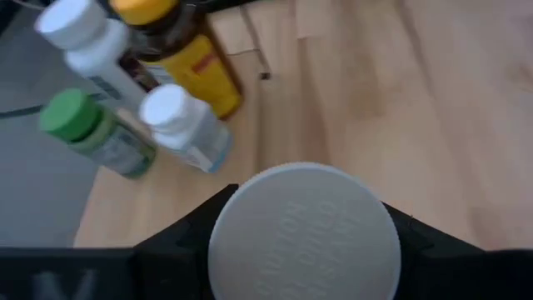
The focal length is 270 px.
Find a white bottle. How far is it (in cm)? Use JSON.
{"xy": [189, 132], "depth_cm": 21.5}
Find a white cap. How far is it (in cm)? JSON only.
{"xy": [165, 112], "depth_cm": 20.2}
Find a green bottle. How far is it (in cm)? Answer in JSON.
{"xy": [78, 121], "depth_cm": 21.7}
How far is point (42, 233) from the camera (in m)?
1.152
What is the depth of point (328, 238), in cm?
6.1
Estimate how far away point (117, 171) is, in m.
0.273
